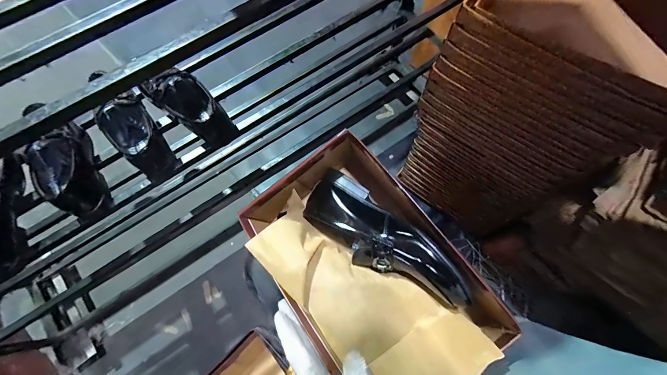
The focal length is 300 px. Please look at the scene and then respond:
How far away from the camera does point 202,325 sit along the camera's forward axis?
42.46 inches

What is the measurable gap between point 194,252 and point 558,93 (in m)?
1.23

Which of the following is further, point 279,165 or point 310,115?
point 310,115

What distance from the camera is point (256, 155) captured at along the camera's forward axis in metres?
1.26

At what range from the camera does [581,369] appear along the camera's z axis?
13.35 inches

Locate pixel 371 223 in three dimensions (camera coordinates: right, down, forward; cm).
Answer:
(5.4, 5.2, 42.9)

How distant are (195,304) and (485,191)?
1.04 m

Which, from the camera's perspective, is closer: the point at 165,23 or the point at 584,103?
the point at 584,103

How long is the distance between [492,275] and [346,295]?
944mm

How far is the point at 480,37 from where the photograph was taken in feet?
1.57

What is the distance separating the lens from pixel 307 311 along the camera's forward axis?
395 millimetres

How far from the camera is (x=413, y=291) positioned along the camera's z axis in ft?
1.37

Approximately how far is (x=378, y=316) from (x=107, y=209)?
54.3 cm

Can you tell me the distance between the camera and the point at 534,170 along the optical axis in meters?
0.66

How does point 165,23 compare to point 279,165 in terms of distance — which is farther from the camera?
point 165,23

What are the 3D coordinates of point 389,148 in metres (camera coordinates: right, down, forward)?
(0.233, -0.164, 1.257)

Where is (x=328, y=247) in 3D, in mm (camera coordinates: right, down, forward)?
(-7, 87, 441)

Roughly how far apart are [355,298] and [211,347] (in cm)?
90.8

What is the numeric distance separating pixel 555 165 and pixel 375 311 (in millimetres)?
488

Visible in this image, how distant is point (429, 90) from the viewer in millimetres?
677

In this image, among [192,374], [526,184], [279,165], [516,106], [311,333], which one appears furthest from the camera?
[192,374]

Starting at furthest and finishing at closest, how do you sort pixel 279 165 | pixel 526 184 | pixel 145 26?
pixel 145 26 > pixel 279 165 > pixel 526 184

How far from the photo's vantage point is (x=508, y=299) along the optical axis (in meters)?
1.09
